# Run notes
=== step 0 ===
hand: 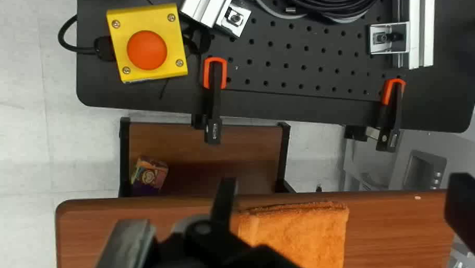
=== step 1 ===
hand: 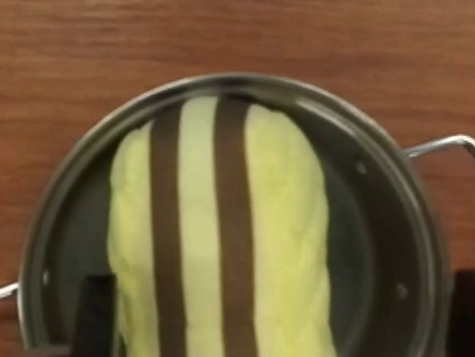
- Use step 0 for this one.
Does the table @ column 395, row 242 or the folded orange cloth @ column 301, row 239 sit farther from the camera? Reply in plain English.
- It's the table.
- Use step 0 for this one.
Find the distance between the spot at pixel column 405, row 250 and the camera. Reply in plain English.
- It's about 23.2 inches away.
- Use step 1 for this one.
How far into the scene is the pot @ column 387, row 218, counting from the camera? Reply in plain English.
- It's roughly 8.0 inches from the lens.
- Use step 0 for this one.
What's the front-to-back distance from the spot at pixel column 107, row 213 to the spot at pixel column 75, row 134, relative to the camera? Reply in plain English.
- It's 27.0 inches farther away.
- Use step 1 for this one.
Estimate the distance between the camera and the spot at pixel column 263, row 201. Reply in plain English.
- It's roughly 6.5 inches from the lens.
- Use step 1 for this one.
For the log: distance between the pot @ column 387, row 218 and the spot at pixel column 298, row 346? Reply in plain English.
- Approximately 2.1 inches.
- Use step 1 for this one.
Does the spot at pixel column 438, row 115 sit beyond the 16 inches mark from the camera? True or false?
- false
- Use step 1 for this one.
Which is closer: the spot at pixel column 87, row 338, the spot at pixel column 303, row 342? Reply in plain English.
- I'd say the spot at pixel column 87, row 338.
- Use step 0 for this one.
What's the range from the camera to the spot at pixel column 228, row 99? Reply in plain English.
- Around 20.0 inches.
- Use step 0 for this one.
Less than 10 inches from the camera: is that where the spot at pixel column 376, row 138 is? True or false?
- false
